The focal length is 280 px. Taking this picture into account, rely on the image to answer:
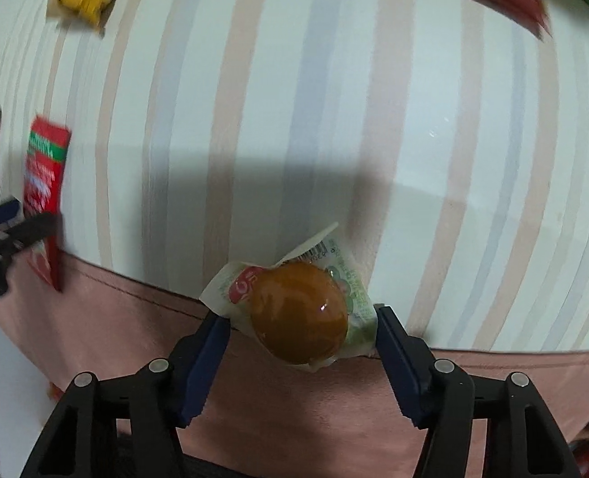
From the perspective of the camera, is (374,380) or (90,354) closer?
(374,380)

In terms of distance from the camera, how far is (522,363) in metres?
0.105

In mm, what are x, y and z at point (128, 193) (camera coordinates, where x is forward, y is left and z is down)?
(116, 80, -22)

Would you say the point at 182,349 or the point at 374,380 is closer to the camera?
the point at 182,349

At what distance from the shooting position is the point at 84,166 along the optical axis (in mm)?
117

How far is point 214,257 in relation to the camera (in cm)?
11.6

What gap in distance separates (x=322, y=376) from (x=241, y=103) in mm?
128

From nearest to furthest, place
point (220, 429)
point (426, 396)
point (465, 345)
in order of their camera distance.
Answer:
1. point (426, 396)
2. point (465, 345)
3. point (220, 429)

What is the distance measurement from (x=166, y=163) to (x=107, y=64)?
7.4 centimetres

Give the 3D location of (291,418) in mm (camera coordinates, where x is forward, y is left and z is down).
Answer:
(139, 2, 106)

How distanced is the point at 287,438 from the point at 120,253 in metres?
0.151

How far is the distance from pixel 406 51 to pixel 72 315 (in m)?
0.258

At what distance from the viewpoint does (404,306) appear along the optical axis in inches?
4.23

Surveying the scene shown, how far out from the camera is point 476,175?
0.288 feet

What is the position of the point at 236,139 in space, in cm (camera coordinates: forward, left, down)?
(10.1, 2.2, -3.8)

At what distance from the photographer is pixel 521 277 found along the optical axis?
9.4 centimetres

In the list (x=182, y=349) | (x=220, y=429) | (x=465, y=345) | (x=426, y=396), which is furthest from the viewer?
(x=220, y=429)

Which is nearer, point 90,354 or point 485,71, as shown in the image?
point 485,71

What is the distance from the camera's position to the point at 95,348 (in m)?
0.159

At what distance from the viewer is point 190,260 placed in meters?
0.119

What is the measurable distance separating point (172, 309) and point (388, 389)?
0.118 meters

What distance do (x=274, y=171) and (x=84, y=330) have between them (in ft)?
0.615

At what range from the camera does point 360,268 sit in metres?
0.106
